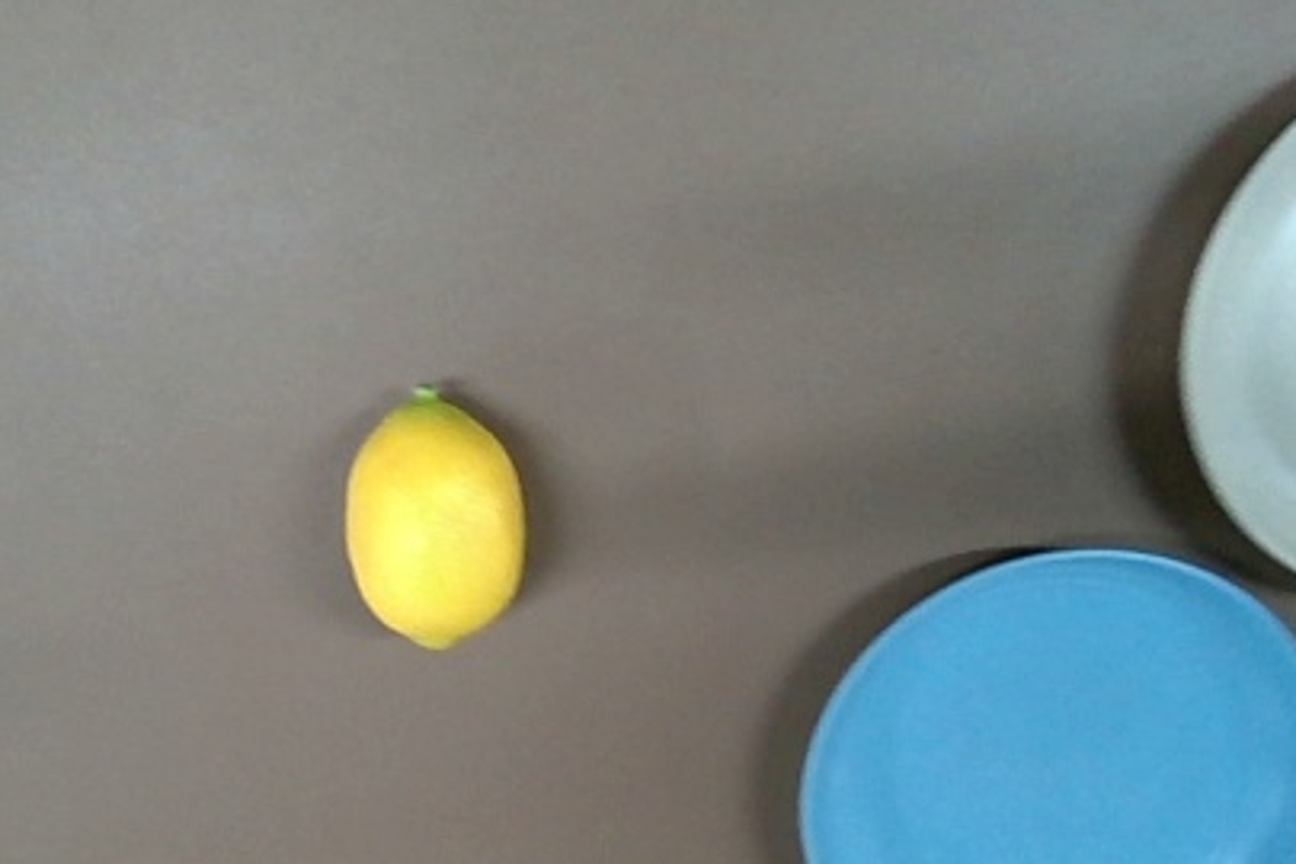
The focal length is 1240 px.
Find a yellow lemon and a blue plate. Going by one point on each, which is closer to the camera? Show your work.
Yellow lemon: pixel (433, 523), depth ≈ 41.7 cm
Blue plate: pixel (1070, 782), depth ≈ 48.8 cm
Compare the depths: 41.7 < 48.8
Answer: yellow lemon
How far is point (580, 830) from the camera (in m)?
0.51
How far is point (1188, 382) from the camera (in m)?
0.43
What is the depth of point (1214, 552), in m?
0.46
